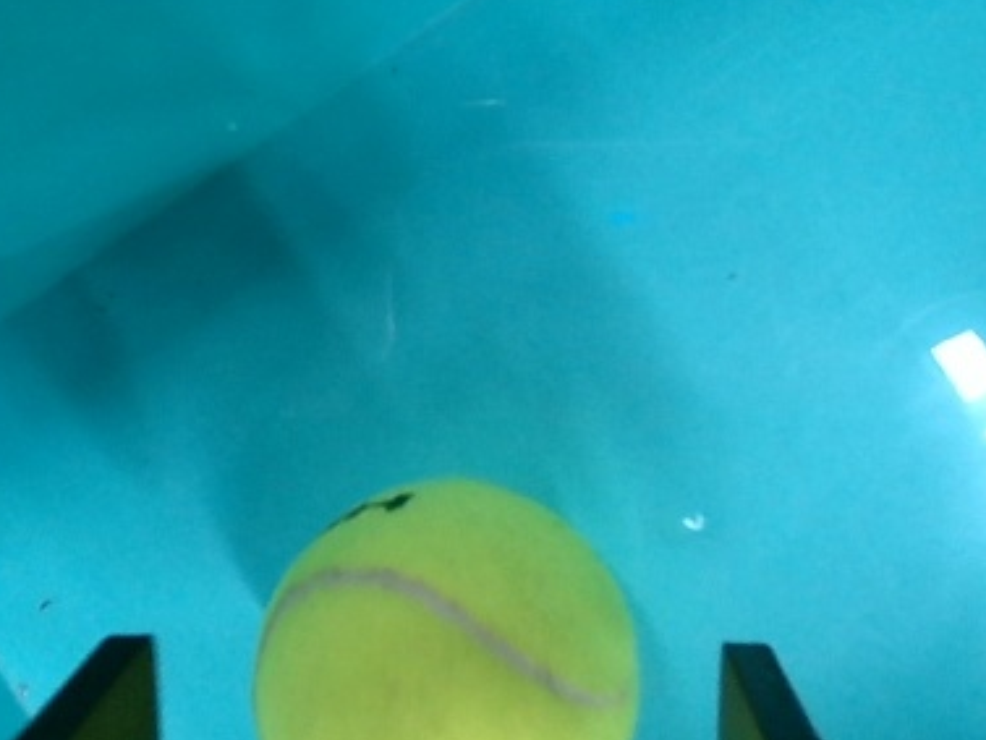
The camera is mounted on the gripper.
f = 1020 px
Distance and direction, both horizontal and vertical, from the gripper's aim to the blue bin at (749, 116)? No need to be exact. Move 54 mm to the right and 91 mm up.
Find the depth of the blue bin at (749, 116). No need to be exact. Around 184 mm.
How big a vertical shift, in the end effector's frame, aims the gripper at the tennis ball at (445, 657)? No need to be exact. 9 mm up relative to the gripper axis.
